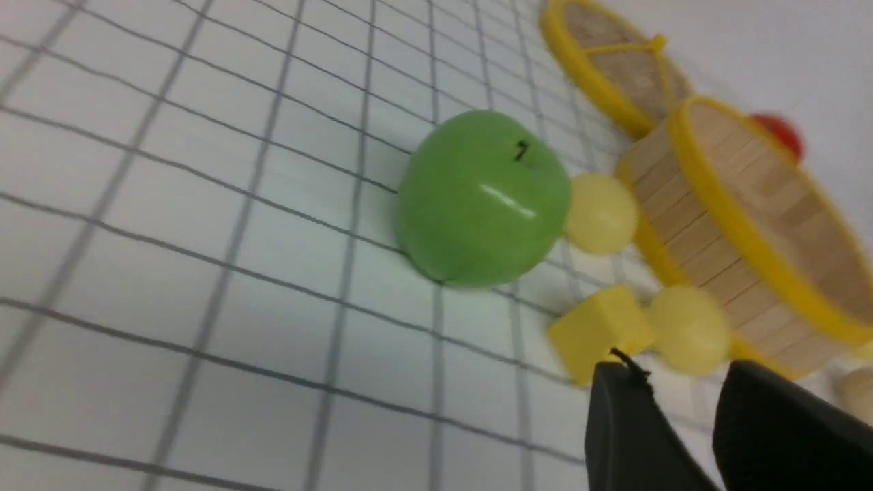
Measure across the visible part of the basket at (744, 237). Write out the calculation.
Real span ~ 19.8 cm
Edges: (655, 129), (835, 356)
Apparent span = sqrt((835 - 655)**2 + (356 - 129)**2) = 290 px
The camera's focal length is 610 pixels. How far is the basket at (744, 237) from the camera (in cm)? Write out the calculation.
Depth = focal length * real span / apparent span = 610 * 19.8 / 290 = 41.6 cm
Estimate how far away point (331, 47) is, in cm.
37.0
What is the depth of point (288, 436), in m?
0.205
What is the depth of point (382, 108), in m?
0.358
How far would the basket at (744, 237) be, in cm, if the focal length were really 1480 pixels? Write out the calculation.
Depth = focal length * real span / apparent span = 1480 * 19.8 / 290 = 101.0 cm
